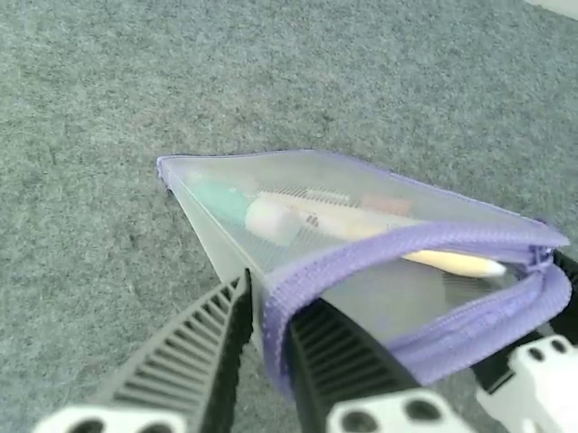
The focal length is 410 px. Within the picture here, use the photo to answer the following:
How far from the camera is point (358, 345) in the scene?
0.096 metres

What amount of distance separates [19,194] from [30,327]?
0.084 meters

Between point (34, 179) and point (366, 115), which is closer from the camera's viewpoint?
point (34, 179)

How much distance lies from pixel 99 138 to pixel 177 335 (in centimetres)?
22.9

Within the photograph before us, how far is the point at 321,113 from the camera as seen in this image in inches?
13.55

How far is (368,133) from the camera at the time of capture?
0.353 m

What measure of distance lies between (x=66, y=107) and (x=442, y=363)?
11.19 inches

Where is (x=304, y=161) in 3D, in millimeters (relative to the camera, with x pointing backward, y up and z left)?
(-299, 41, -13)

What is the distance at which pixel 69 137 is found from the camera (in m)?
0.279

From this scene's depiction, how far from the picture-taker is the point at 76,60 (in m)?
0.295

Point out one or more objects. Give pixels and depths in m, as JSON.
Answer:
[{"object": "yellow pen", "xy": [452, 262], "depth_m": 0.140}]

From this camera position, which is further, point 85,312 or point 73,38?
point 73,38

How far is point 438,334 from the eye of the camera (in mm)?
122

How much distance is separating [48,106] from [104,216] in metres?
0.087

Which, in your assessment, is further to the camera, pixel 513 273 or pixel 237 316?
pixel 513 273

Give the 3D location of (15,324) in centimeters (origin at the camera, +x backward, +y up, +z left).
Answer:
(-24.3, -6.4, 16.1)

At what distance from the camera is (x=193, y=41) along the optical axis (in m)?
0.327

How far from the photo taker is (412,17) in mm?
405
